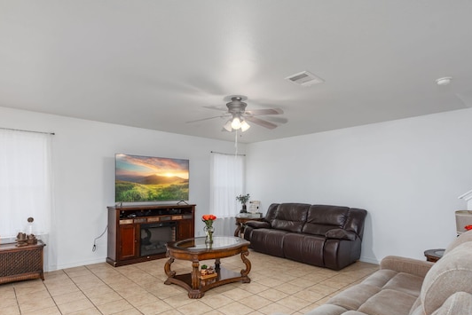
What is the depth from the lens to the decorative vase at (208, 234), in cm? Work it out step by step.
Edges: (209, 226), (209, 245)
Real size across the view ≈ 27.2 cm
Size in pixels = 245 - 226 = 19 px
Focal length ≈ 280 px
Depth = focal length × real size / size in pixels = 280 × 27.2 / 19 = 400.8 cm
